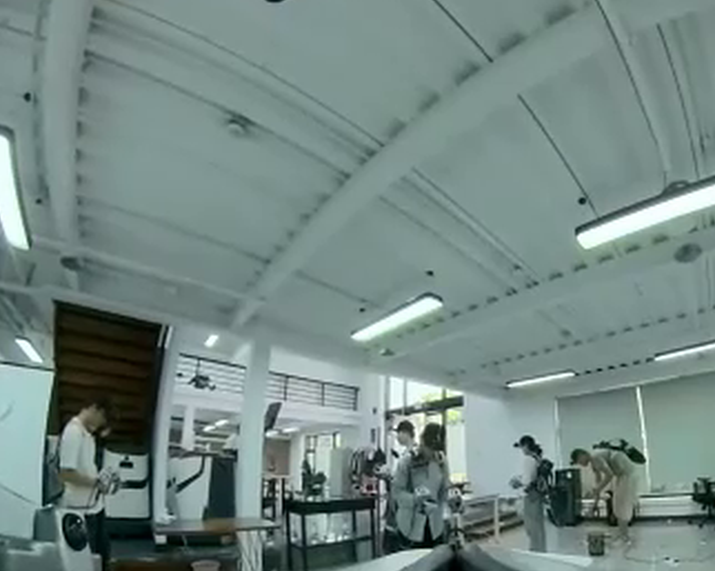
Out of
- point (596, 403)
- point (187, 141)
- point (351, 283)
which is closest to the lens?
point (187, 141)

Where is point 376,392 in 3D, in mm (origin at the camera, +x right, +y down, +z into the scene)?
(232, 1517, 4713)

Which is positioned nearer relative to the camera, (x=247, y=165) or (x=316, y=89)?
(x=316, y=89)

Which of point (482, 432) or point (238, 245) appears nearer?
point (238, 245)

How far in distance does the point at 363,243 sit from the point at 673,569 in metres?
4.173

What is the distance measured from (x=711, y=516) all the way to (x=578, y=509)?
222.9 cm

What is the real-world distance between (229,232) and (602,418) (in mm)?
5063

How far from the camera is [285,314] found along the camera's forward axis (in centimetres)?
388.9

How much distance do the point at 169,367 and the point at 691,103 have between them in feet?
15.500

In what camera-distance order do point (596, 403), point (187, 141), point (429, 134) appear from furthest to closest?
point (596, 403) > point (187, 141) > point (429, 134)

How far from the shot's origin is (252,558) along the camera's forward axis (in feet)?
8.984

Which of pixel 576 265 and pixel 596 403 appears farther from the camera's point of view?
pixel 596 403

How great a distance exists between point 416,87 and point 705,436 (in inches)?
207.09

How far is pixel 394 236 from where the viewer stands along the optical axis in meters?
2.595

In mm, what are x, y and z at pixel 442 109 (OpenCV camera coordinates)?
(363, -858, 1580)

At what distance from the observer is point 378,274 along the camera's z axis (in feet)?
10.034

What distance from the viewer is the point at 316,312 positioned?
3776mm

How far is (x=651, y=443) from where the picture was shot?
3.208m

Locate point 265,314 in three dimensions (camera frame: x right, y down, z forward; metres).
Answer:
(-1.044, 0.300, 3.927)

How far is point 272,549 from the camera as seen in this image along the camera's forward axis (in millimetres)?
2981

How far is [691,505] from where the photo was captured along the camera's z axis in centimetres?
257.6

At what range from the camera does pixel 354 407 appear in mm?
4943

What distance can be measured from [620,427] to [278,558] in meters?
4.826
